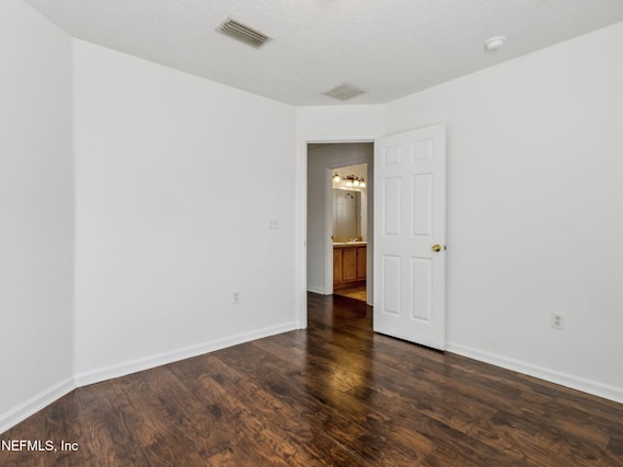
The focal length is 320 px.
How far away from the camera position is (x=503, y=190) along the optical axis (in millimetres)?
2700

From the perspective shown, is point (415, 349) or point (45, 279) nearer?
point (45, 279)

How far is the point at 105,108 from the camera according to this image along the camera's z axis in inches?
94.5

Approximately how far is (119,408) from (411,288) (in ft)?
8.54

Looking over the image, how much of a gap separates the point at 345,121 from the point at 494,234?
6.36 feet

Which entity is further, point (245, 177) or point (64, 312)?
point (245, 177)

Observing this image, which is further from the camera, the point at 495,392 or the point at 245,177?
the point at 245,177

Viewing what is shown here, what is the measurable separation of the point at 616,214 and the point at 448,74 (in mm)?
1699

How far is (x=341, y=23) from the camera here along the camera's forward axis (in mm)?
2114

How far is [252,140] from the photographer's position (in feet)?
10.7

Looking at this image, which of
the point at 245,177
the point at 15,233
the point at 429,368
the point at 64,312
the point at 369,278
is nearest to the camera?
the point at 15,233

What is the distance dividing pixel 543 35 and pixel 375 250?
227cm

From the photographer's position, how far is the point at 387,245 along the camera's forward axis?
3.45m

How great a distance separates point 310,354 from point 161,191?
1935 millimetres

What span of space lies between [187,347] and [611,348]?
3.21 meters

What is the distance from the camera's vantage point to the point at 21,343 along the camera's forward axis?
1904 millimetres

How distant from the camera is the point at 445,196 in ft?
9.81

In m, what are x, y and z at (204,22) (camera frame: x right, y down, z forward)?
(-0.71, -1.40, 2.10)

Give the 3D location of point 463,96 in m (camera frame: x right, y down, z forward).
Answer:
(1.39, -1.25, 2.92)

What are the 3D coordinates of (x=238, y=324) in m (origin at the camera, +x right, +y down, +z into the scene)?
(-0.73, 0.91, 3.17)

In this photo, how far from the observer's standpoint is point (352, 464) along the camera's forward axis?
5.05 ft

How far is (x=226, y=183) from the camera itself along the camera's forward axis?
10.1ft

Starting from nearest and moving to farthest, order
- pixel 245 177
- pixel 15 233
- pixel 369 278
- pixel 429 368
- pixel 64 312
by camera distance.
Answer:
pixel 15 233 < pixel 64 312 < pixel 429 368 < pixel 245 177 < pixel 369 278
